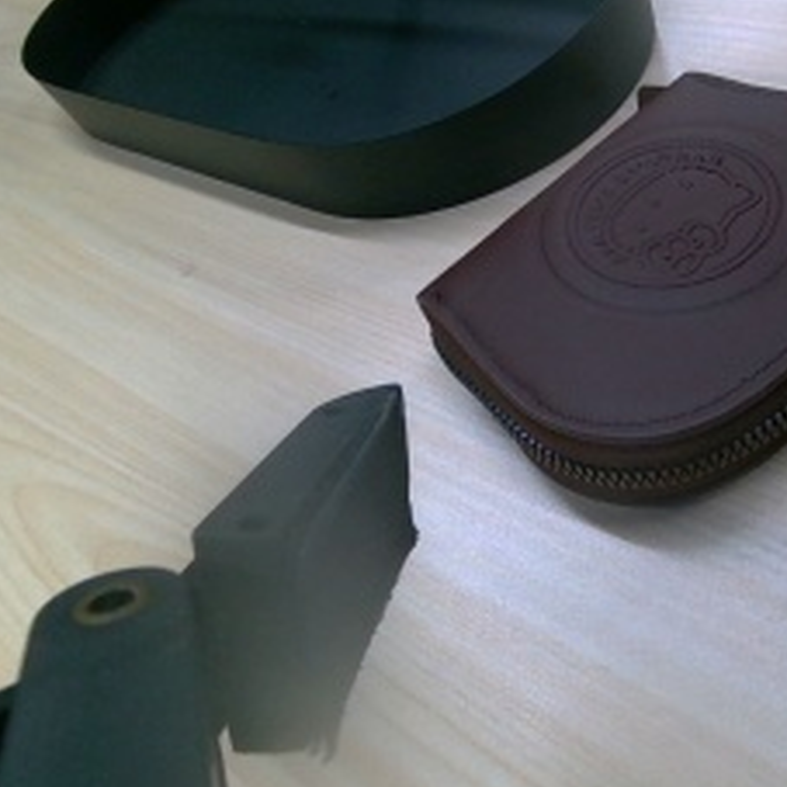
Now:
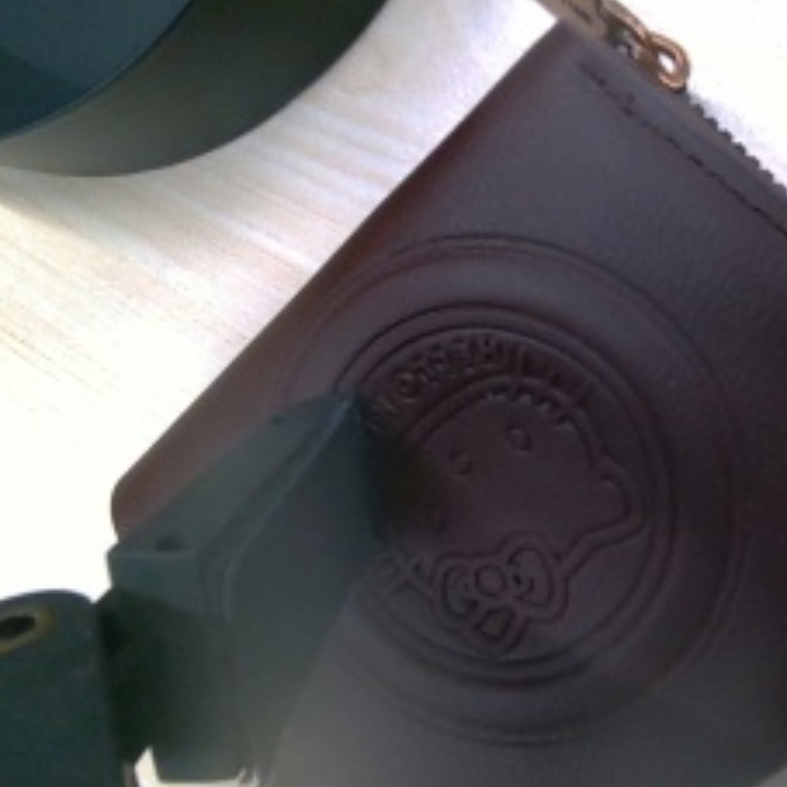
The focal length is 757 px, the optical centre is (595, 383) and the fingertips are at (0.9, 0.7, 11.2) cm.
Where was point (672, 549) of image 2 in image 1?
[782, 205]
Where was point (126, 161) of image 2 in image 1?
[437, 197]
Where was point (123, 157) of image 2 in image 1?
[437, 191]
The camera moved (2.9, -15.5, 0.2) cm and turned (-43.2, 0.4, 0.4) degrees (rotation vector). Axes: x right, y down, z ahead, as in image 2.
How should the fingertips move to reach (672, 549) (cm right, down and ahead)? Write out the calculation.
Match in image 1: (782, 205)
Lens distortion: small
Without the rotation = (782, 205) rotated by (43.2, -0.4, -0.4) degrees = (911, -759)
Disparity in y = -759 - 549 = -1308 px
Pixels from centre = -759 - 383 = -1142 px
Depth = (focal length * move down - pixels from centre * move ahead) / disparity = (757 * (-15.5) - (-1142) * 0.2) / (-1308) = (-11733.5 - (-228.4)) / (-1308) = -11505.1 / (-1308) = 8.8 cm
Right of the camera = (x - centre x) * depth / focal length = (672 - 595) * 8.8 / 757 = 0.9 cm
Down from the camera = (y - centre y) * depth / focal length = (549 - 383) * 8.8 / 757 = 1.9 cm
Offset = (right, down, depth) - fingertips = (0.9, 1.9, 8.8) - (0.9, 0.7, 11.2) = (0.0, 1.2, -2.4) cm
Is that point where the fingertips would close? maybe
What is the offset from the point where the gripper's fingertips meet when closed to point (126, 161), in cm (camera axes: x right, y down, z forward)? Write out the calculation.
Match in image 1: (437, 197)
Lens distortion: small
Without the rotation = (437, 197) rotated by (43.2, -0.4, -0.4) degrees = (300, -782)
Disparity in y = -782 - 161 = -943 px
Pixels from centre = -782 - 383 = -1165 px
Depth = (focal length * move down - pixels from centre * move ahead) / disparity = (757 * (-15.5) - (-1165) * 0.2) / (-943) = (-11733.5 - (-233)) / (-943) = -11500.5 / (-943) = 12.2 cm
Right of the camera = (x - centre x) * depth / focal length = (126 - 595) * 12.2 / 757 = -7.6 cm
Down from the camera = (y - centre y) * depth / focal length = (161 - 383) * 12.2 / 757 = -3.6 cm
Offset = (right, down, depth) - fingertips = (-7.6, -3.6, 12.2) - (0.9, 0.7, 11.2) = (-8.5, -4.3, 1.0) cm
Is that point where the fingertips would close? no
